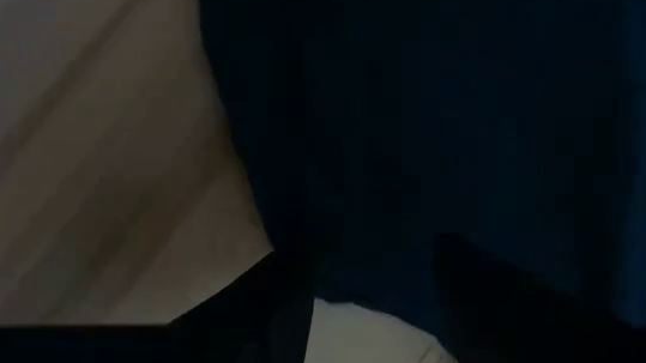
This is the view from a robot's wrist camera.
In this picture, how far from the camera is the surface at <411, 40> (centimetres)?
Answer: Approximately 13.1 centimetres
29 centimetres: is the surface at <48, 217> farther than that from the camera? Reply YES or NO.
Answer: NO
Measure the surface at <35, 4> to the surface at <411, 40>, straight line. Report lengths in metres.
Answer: Approximately 0.116 metres
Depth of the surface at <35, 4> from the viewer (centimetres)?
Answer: Approximately 11.9 centimetres
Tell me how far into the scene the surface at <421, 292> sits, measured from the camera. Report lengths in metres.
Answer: Approximately 0.141 metres
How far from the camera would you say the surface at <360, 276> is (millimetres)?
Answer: Approximately 138 millimetres
